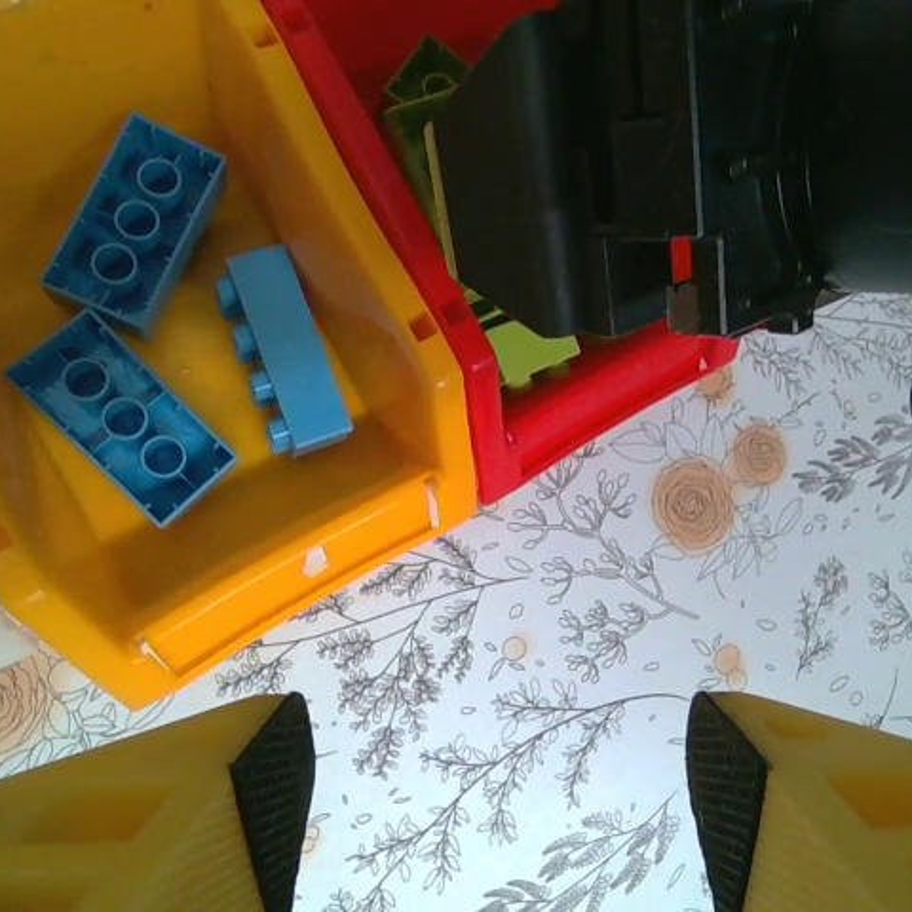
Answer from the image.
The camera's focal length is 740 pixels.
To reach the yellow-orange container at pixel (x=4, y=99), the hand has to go left.
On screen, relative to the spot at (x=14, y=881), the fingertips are higher.
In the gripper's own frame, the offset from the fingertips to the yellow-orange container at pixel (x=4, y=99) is 13.3 centimetres to the left, 7.2 centimetres up and 15.1 centimetres forward.
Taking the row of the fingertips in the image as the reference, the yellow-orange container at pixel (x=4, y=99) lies above it.
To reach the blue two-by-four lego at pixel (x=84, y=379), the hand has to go left.
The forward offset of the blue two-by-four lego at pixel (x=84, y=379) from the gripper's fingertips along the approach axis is 13.9 centimetres.
